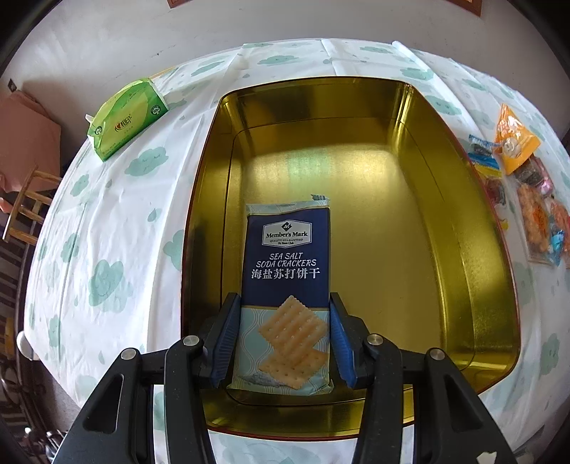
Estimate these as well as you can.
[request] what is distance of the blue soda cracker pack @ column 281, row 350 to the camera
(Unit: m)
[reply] 0.098 metres
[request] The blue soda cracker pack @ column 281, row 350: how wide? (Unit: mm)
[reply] 46 millimetres
